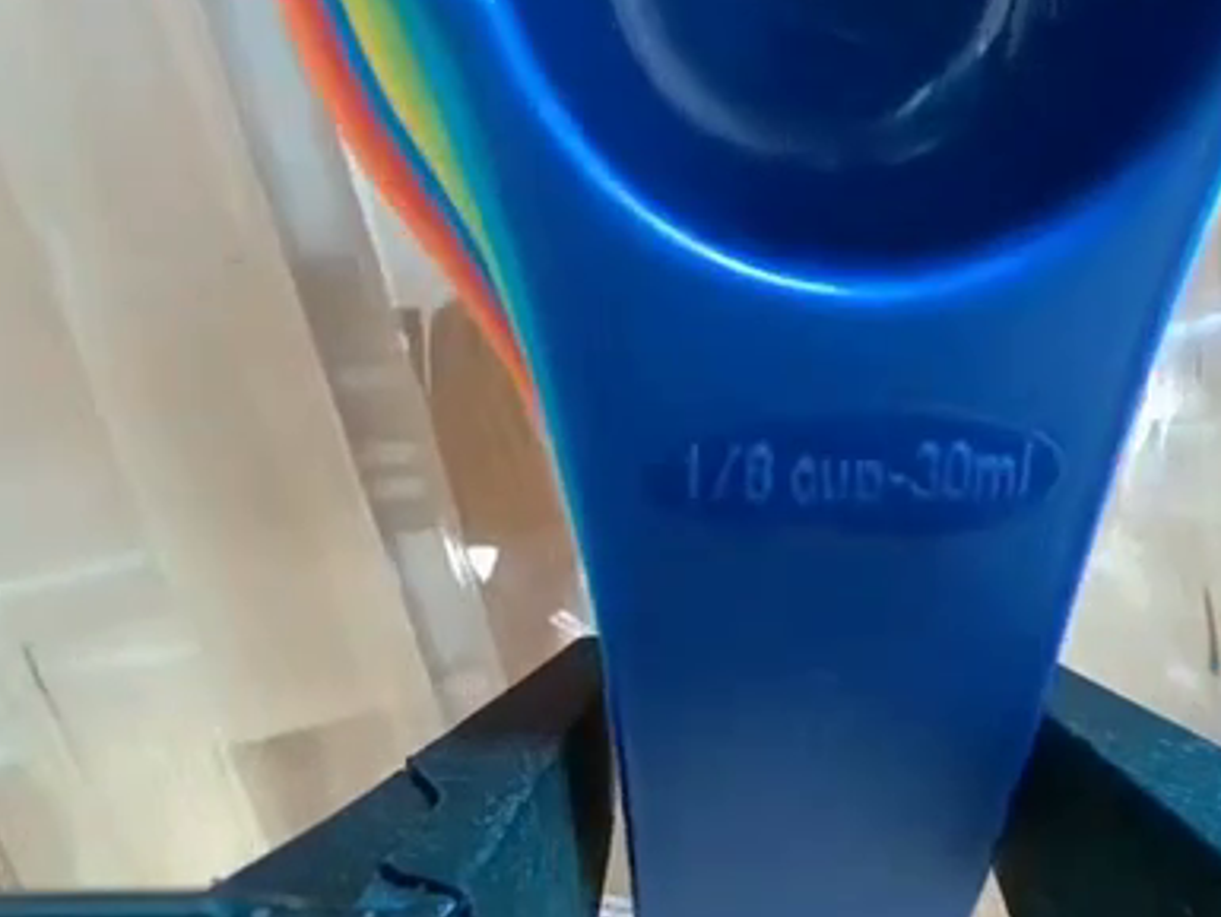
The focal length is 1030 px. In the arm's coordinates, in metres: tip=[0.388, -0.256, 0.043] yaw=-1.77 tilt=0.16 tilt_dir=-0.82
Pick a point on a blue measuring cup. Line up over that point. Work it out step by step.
Blue measuring cup: at (845, 531)
Spot straight below the gripper: (805, 676)
Error right in the image ~ -0.006 m, ignoring height (the point only appears right of the landing spot because of the viewpoint)
Error up in the image ~ 0.026 m
Image right, in the arm's axes = (cos(yaw), sin(yaw)) = (cos(-1.77), sin(-1.77)) = (-0.198, -0.980)
Image up, in the arm's axes = (-sin(yaw), cos(yaw)) = (0.980, -0.198)
Move = error right * image right + error up * image up = -0.006 * (-0.198, -0.980) + 0.026 * (0.980, -0.198) = (0.027, 0.001) m
Target = tip + move = (0.388, -0.256) + (0.027, 0.001) = (0.415, -0.255) m
Distance to move = sqrt(0.027**2 + 0.001**2) = 0.027 m
Lined up already (within 0.02 m)? 0.027 >= 0.02, so no
